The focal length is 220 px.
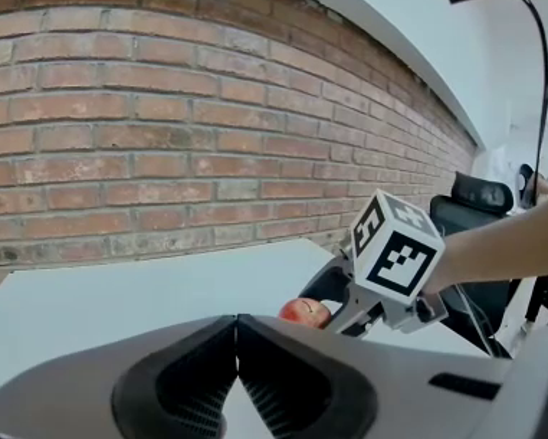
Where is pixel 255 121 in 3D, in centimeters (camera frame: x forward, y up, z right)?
(49.4, 23.6, -4.0)

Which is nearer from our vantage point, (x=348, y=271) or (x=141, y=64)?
(x=348, y=271)

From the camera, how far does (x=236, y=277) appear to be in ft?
1.522

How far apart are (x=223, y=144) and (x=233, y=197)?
13.2 cm

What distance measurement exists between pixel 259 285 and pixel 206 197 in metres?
0.233

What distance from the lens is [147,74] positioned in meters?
0.328

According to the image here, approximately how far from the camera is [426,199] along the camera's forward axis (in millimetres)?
1319

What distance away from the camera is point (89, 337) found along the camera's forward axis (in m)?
0.225

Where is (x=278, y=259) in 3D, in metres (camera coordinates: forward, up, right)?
(0.565, -0.105, 0.012)

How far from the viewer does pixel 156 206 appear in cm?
42.4

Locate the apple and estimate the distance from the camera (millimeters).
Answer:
(301,311), 274 millimeters

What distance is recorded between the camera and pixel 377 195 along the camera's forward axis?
0.219 meters

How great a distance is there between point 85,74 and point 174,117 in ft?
0.646

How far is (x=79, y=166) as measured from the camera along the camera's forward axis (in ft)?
1.014

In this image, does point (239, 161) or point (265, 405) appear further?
point (239, 161)

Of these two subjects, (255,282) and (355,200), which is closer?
(255,282)

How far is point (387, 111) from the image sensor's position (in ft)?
2.585

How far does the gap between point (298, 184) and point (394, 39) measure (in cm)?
59.1
